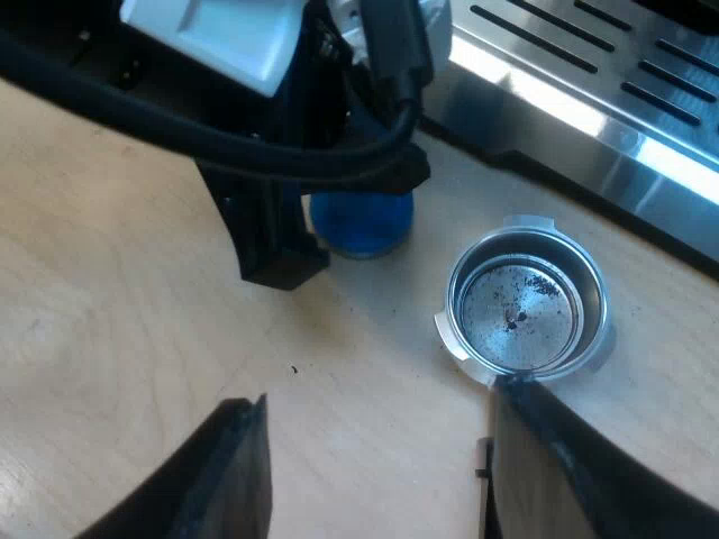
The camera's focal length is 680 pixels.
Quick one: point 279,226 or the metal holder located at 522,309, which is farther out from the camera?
The metal holder located at 522,309.
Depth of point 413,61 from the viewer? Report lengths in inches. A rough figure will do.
7 inches.
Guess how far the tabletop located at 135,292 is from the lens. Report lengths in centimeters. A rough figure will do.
33 centimeters.
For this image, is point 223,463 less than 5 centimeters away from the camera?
No.
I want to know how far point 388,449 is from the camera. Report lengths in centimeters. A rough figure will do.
29 centimeters.
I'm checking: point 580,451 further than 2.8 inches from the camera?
Yes.
